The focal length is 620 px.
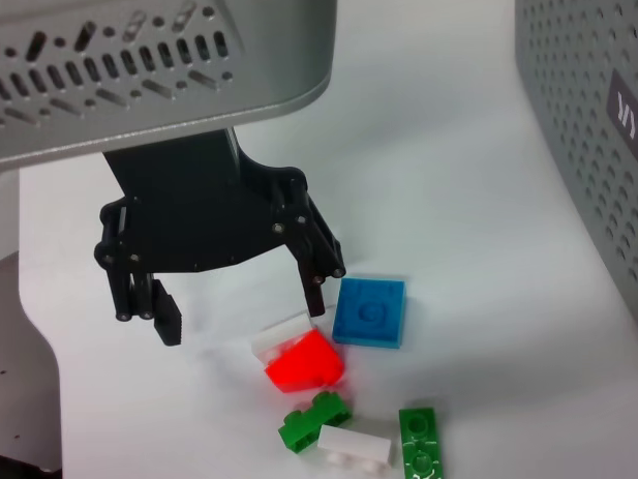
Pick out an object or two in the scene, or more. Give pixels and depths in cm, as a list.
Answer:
- bin wall [598,144]: 23.9 cm
- white block [279,335]: 30.0 cm
- red block [304,364]: 29.0 cm

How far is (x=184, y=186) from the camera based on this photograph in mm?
208

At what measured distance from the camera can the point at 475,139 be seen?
33.8 cm

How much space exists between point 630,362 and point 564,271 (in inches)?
1.91

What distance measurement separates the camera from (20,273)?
1.233 feet

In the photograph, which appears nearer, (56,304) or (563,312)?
(563,312)

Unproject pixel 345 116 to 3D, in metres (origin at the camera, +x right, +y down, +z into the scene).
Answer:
(0.016, -0.072, 0.368)

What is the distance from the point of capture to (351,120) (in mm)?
366

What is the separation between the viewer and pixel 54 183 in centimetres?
40.3

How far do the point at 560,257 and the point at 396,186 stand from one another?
0.297 feet

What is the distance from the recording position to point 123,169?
7.90 inches

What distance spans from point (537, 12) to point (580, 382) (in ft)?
0.53

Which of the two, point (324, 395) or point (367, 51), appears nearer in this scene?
point (324, 395)

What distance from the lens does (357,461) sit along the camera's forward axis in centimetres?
27.1

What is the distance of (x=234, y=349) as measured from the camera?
1.041 feet

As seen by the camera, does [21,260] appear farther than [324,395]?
Yes

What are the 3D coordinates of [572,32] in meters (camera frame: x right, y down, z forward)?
(0.095, -0.077, 0.236)

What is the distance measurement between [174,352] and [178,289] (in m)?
0.04
